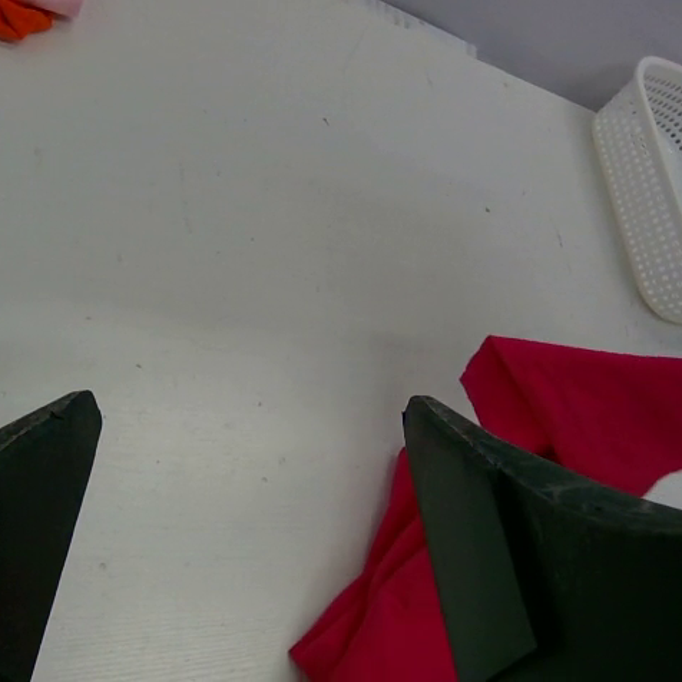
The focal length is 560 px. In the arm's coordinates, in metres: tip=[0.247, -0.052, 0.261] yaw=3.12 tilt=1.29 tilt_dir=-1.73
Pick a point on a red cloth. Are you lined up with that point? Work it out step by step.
Red cloth: at (612, 416)
Where the gripper would land, going straight down: (88, 496)
Offset right in the picture ~ 0.267 m
Offset up in the picture ~ 0.044 m
Picture right, in the arm's axes = (cos(yaw), sin(yaw)) = (cos(3.12), sin(3.12)) = (-1.000, 0.022)
Picture up, in the arm's axes = (-sin(yaw), cos(yaw)) = (-0.022, -1.000)
Move = offset right * picture right + offset up * picture up = 0.267 * (-1.000, 0.022) + 0.044 * (-0.022, -1.000) = (-0.268, -0.038) m
New position = tip + move = (0.247, -0.052) + (-0.268, -0.038) = (-0.021, -0.090) m
Length of the move = sqrt((-0.268)**2 + (-0.038)**2) = 0.271 m
Lined up (within 0.02 m)? 0.271 >= 0.02, so no
